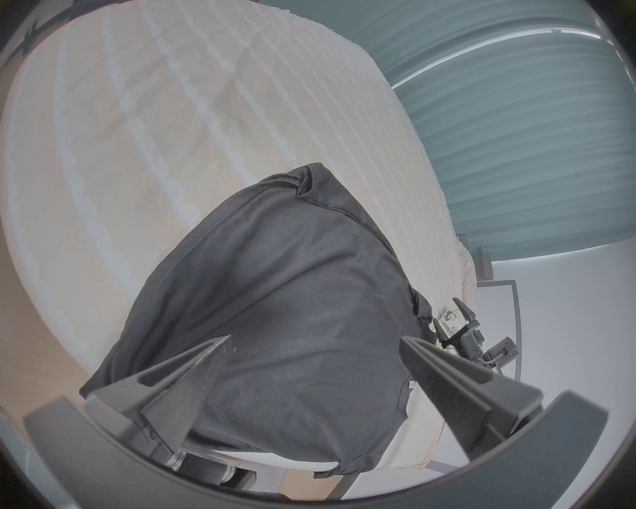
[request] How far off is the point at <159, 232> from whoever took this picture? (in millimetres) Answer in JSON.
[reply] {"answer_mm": 125}
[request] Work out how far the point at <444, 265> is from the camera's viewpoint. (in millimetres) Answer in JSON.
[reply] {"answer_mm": 760}
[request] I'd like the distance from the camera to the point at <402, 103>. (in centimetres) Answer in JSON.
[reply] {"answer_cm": 104.0}
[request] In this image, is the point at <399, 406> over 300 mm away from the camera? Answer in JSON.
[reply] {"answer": true}
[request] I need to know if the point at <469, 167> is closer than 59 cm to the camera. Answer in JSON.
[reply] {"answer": false}
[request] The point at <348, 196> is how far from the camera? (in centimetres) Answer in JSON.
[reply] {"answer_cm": 28.7}
